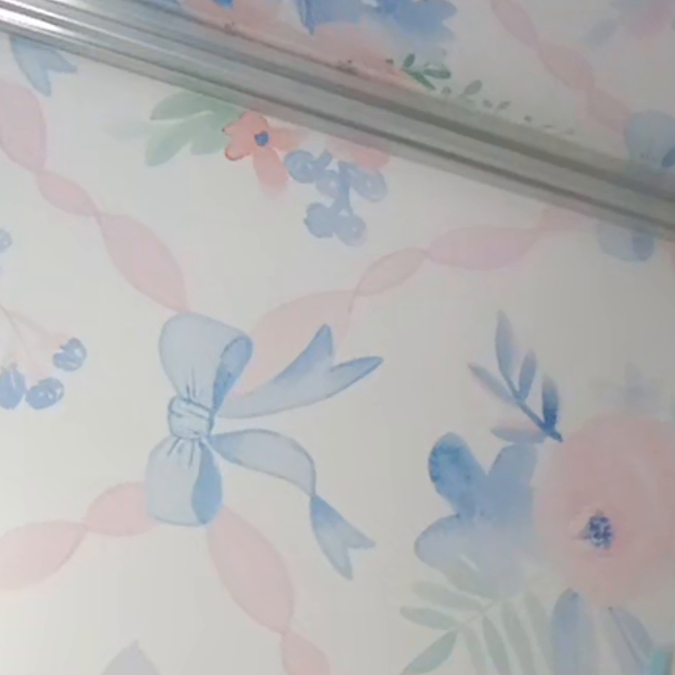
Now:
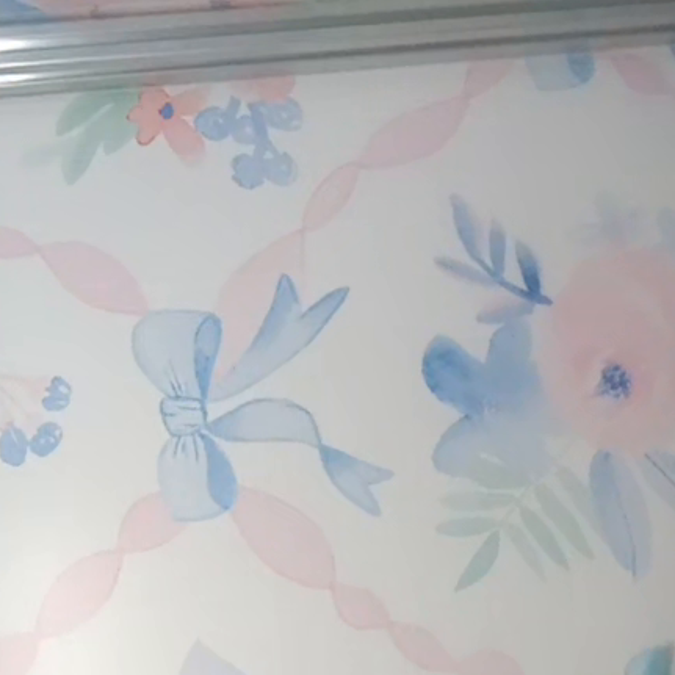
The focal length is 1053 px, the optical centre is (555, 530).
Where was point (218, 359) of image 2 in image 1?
[239, 379]
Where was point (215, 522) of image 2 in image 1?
[188, 531]
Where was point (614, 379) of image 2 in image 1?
[599, 529]
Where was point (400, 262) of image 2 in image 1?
[435, 354]
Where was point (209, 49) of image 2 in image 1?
[321, 100]
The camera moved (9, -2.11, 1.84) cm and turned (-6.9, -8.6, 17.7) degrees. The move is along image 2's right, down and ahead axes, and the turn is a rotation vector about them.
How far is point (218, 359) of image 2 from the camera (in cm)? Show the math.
Same point in image 1: (239, 379)
Lens distortion: small, but non-square pixels can throw off triangulation
Depth ≈ 73.6 cm
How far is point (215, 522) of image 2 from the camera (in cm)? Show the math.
Same point in image 1: (188, 531)
Lens distortion: small
Without the rotation = (188, 531) rotated by (6.9, 8.6, -17.7) degrees = (353, 492)
Shift in x = 353 - 215 = 138 px
Pixels from centre = 353 - 555 = -202 px
Depth = (focal length · move right - pixels from centre · move ahead) / shift = (1053 · 9 - (-202) · 1.84) / 138 = (9477 - (-371.68)) / 138 = 9848.68 / 138 = 71.4 cm
